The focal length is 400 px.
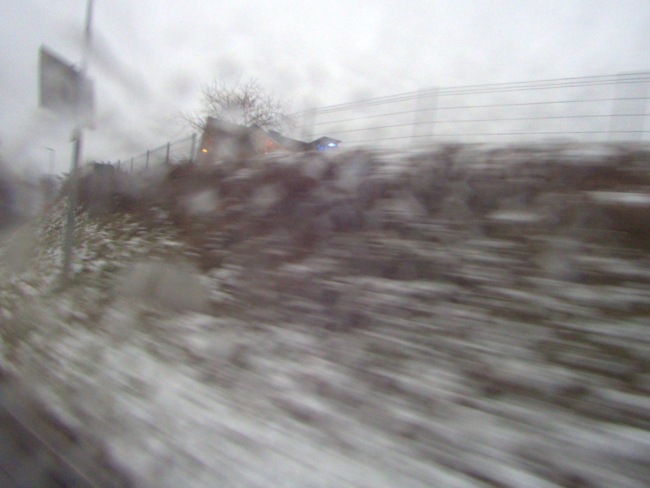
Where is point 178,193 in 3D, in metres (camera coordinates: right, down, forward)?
(-2.97, -0.98, 8.05)

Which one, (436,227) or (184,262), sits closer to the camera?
(436,227)

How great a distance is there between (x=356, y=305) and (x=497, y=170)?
213 centimetres

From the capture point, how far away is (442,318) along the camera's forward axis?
3324mm

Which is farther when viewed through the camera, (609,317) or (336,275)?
(336,275)

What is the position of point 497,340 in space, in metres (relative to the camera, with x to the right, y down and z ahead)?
(1.30, 0.69, 3.04)

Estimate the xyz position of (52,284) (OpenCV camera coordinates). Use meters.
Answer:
(-4.61, 0.66, 6.60)

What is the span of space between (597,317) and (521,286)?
1.83 feet

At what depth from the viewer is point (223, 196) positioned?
6.65 m

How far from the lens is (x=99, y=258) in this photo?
753cm

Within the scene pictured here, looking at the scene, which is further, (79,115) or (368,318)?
(79,115)

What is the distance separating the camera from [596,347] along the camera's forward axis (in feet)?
9.18

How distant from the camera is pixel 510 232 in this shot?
3.77m

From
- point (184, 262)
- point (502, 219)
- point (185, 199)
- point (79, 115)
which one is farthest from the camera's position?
point (185, 199)

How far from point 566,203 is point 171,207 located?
6.66 metres

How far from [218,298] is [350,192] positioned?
2.02 meters

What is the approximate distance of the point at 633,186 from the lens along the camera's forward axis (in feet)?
12.5

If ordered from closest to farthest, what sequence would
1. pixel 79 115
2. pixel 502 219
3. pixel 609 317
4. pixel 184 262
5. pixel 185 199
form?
pixel 609 317
pixel 502 219
pixel 184 262
pixel 79 115
pixel 185 199

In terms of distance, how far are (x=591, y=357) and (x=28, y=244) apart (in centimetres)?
1443

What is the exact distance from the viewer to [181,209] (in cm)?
683

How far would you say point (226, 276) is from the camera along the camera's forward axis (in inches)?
189

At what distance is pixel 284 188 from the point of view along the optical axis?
5230 millimetres

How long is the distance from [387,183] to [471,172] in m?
0.94
